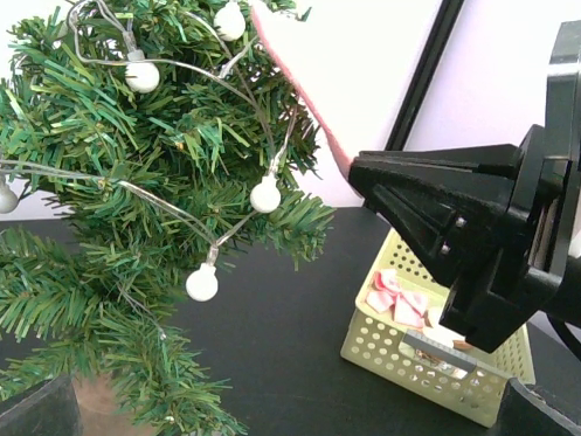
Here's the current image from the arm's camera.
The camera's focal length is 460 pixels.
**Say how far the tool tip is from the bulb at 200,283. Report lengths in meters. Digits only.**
0.133

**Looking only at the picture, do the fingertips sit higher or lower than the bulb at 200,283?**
lower

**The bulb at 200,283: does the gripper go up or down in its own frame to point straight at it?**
down

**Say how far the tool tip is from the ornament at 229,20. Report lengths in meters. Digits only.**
0.194

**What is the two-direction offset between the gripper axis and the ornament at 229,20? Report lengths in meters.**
left: 0.032, then up: 0.076

